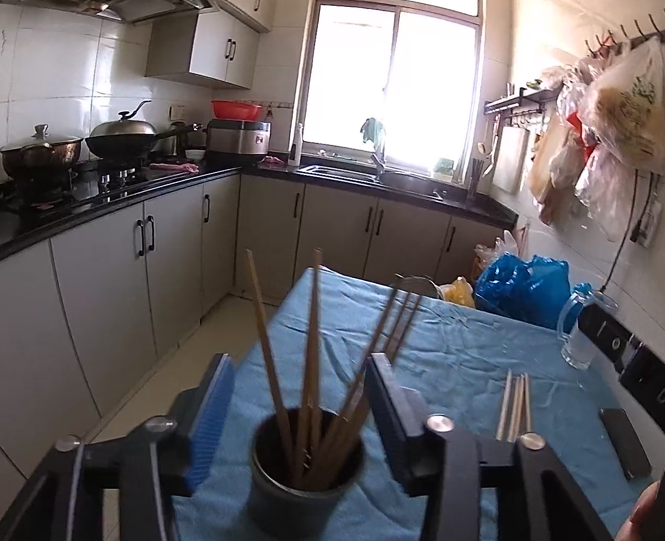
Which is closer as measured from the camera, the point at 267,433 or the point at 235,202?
the point at 267,433

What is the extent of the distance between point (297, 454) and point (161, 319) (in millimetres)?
1180

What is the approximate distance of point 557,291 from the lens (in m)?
0.736

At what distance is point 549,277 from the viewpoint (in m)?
0.753

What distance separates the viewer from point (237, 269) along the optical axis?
6.037 ft

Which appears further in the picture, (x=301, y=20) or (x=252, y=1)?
(x=301, y=20)

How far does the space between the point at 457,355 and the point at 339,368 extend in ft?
0.713

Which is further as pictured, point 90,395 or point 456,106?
point 456,106

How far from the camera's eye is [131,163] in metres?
1.045

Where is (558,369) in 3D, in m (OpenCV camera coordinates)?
(0.454, 0.189, 0.506)

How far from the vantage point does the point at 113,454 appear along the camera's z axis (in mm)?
60

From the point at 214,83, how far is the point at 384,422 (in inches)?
81.14

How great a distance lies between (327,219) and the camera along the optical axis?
162.2 centimetres

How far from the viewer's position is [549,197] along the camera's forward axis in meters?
0.992

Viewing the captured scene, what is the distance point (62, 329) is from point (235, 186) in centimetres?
114.1

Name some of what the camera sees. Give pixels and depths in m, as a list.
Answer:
- blue tablecloth [451, 363]: 0.486 m
- kitchen counter [95, 203]: 0.726 m
- dark grey cup [303, 479]: 0.209 m

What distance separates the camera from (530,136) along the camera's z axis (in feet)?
4.240

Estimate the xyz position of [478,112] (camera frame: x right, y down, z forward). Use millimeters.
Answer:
(946, -993, 1725)
